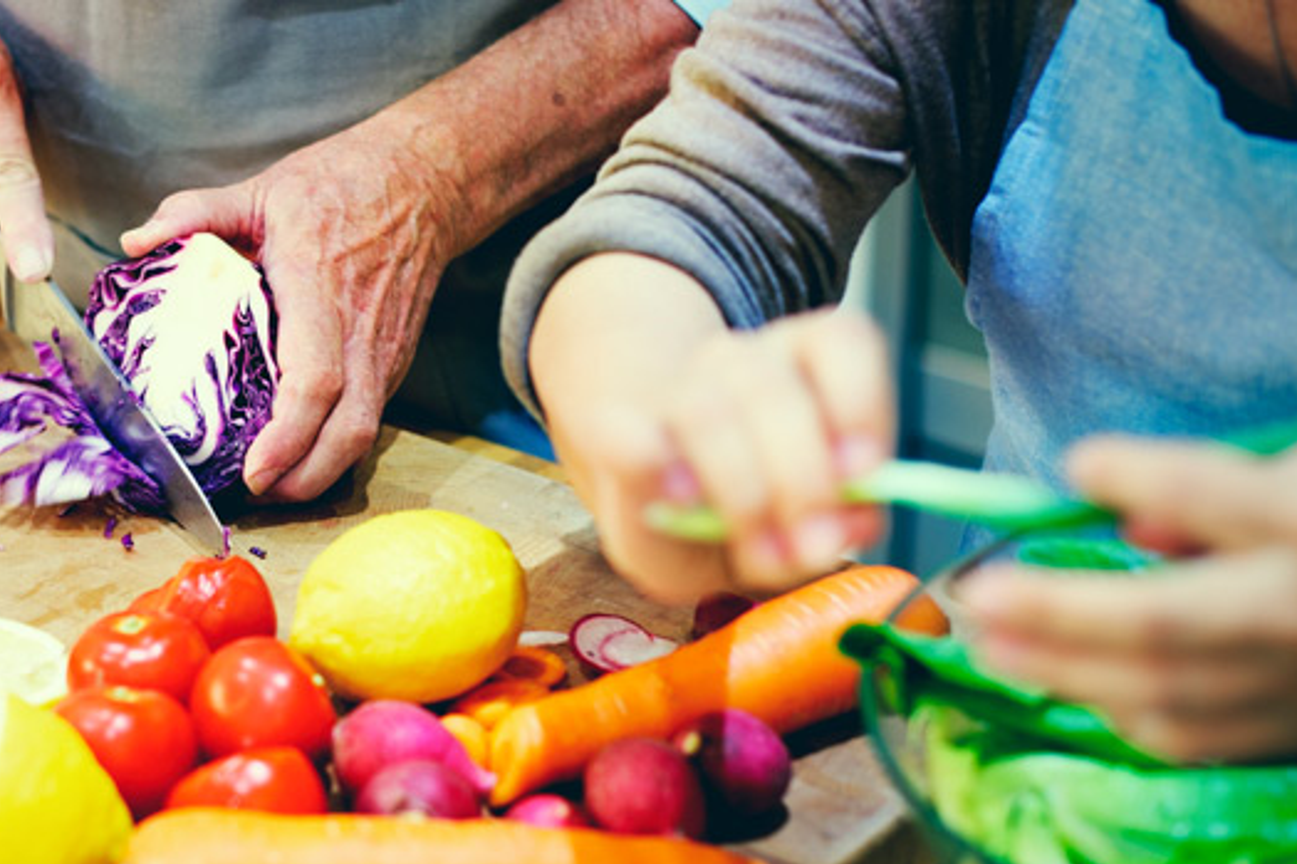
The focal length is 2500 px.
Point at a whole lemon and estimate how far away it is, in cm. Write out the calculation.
Pixel: (409, 607)
Edges: (290, 637), (525, 580)
Size in pixels = sqrt((525 - 290)^2 + (637 - 580)^2) = 242 px
Actual size: about 8.4 cm
Depth = focal length * actual size / size in pixels = 2500 * 8.4 / 242 = 86.8 cm
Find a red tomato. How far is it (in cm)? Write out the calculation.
Pixel: (253, 783)
Edges: (174, 786), (320, 781)
Size in pixels = sqrt((320 - 174)^2 + (786 - 781)^2) = 146 px
Actual size: about 4.7 cm
Depth = focal length * actual size / size in pixels = 2500 * 4.7 / 146 = 80.5 cm
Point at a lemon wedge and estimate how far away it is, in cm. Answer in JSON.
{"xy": [28, 818], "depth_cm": 76.5}
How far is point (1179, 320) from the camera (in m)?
0.835
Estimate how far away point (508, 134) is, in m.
1.145
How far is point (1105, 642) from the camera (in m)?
0.590
